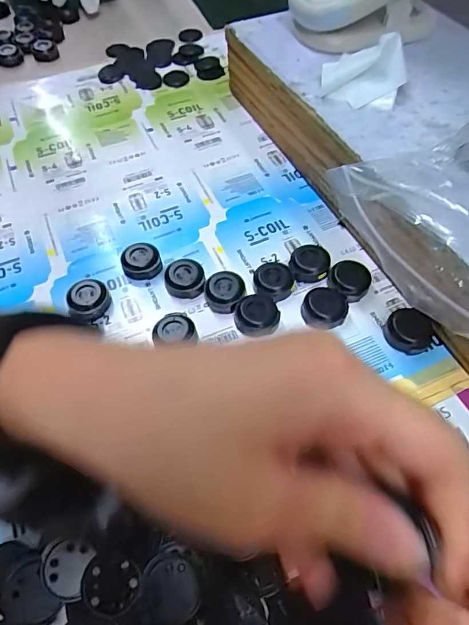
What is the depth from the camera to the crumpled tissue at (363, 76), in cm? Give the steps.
Edges: (321, 71), (406, 71)
Real size across the line of sight ≈ 6.7 cm
Size in pixels = 406 - 321 = 85 px
Focal length ≈ 450 px
Depth = focal length × real size / size in pixels = 450 × 6.7 / 85 = 35.5 cm
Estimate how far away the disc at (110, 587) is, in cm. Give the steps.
Edges: (110, 557), (110, 618)
Real size across the line of sight ≈ 3.0 cm
Size in pixels = 618 - 557 = 61 px
Depth = focal length × real size / size in pixels = 450 × 3.0 / 61 = 22.1 cm
